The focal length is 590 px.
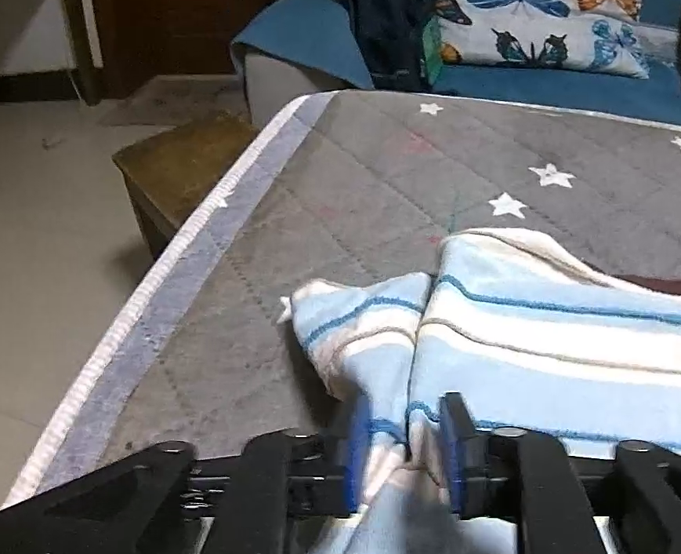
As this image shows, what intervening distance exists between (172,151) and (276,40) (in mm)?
318

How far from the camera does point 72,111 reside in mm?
2236

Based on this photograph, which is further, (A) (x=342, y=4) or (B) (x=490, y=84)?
(B) (x=490, y=84)

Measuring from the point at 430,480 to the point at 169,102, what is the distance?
2271mm

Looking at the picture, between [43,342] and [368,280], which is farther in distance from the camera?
[43,342]

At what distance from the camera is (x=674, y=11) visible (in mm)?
1389

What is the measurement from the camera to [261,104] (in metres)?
1.19

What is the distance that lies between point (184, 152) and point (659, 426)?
3.099 feet

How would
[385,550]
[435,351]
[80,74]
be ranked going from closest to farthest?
[385,550] < [435,351] < [80,74]

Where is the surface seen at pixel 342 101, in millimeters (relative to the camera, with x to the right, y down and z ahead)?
(0, -142, 467)

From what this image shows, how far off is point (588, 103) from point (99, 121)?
5.855 feet

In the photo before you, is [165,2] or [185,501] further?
[165,2]

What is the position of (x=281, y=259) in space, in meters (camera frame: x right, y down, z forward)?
(-0.031, -0.009, 0.310)

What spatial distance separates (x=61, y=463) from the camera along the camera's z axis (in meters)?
0.21

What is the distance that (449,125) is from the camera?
42.6 centimetres

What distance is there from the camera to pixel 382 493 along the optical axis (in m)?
0.16

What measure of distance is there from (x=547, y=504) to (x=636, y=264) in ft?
0.83

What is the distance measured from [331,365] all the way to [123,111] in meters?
2.24

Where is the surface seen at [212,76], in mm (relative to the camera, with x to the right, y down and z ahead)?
(-553, -838, 2356)

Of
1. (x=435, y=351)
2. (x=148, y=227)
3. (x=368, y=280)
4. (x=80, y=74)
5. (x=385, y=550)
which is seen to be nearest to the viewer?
(x=385, y=550)

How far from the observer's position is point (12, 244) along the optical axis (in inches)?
60.55

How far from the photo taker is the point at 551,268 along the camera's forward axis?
250 mm

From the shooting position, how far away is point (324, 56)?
1.10 m
